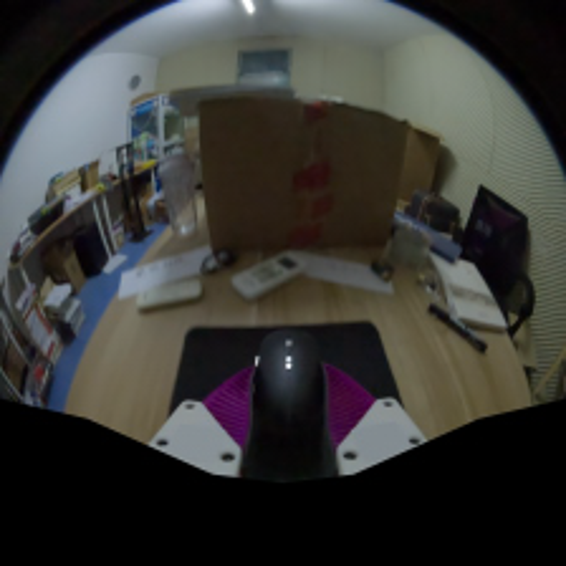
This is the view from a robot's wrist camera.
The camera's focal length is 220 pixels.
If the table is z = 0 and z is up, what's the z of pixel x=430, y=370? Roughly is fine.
Approx. 0 inches.
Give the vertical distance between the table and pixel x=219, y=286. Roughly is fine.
Approx. 0 inches.
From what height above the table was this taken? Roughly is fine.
Approx. 9 inches.
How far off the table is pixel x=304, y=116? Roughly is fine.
Approx. 11 inches.
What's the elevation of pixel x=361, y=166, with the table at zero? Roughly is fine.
Approx. 7 inches.
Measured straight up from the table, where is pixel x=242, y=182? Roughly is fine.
Approx. 6 inches.
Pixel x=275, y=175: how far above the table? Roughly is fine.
Approx. 6 inches.
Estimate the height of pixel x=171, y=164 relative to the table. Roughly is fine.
Approx. 7 inches.
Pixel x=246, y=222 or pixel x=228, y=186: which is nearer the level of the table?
Pixel x=246, y=222.
